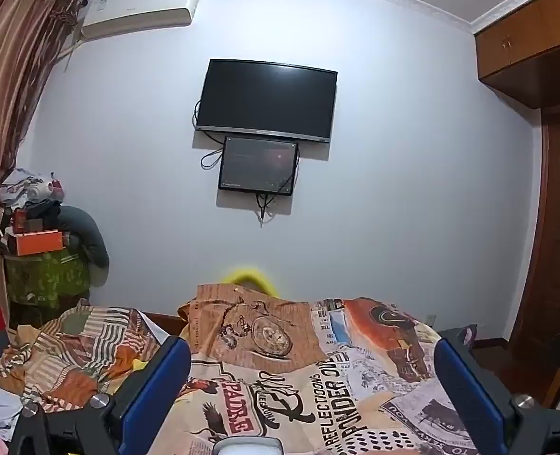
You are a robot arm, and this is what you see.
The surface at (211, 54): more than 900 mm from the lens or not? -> yes
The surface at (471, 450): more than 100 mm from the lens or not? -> yes
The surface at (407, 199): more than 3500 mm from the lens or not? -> no
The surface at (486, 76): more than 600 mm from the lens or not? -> yes
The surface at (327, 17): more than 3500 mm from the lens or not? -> no
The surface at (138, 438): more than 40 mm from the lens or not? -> yes
